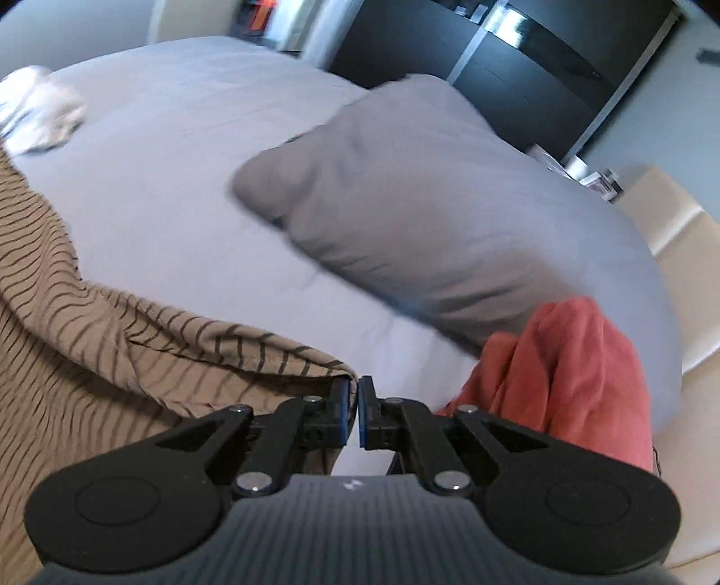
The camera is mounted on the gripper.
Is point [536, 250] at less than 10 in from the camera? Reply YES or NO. NO
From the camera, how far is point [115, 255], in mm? Estimated at 361 mm.
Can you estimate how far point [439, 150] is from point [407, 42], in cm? Just about 169.0 cm.
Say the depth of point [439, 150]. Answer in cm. 57.6 cm or so.
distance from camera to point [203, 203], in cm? That's 47.6 cm.
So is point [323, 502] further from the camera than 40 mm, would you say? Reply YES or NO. YES
